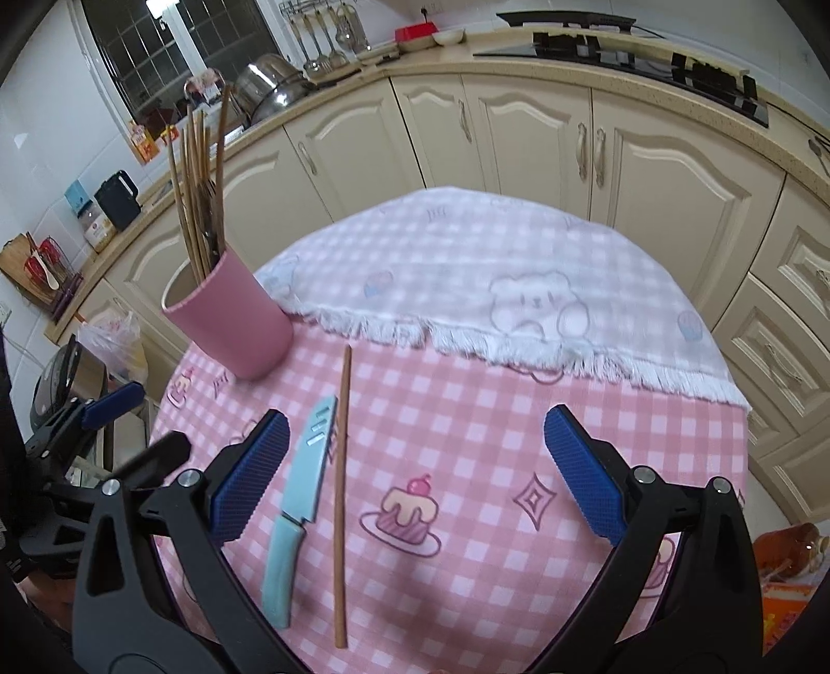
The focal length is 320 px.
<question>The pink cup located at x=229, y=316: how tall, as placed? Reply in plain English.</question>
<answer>Its top is 10.7 cm up.</answer>
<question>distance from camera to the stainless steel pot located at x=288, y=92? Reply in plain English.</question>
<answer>Roughly 91.3 cm from the viewpoint.</answer>
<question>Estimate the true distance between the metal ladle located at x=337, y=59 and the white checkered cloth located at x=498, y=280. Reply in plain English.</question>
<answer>Looks like 165.7 cm.</answer>
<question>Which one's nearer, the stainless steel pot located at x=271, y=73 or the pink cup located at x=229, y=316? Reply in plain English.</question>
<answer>The pink cup is nearer the lens.</answer>
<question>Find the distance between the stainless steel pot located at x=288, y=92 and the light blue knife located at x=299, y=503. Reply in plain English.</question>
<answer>The distance is about 128.9 cm.</answer>
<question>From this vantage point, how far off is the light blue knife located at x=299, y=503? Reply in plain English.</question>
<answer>I'd estimate 18.4 cm.</answer>
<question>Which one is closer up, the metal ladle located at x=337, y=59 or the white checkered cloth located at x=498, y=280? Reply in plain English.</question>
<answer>The closer one is the white checkered cloth.</answer>
